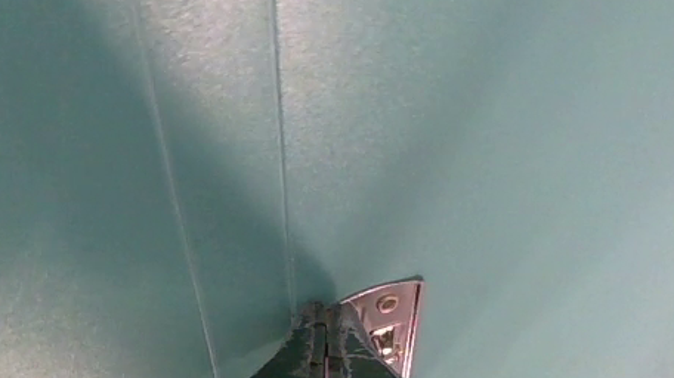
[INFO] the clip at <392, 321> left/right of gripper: right
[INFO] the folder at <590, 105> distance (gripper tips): 3 inches
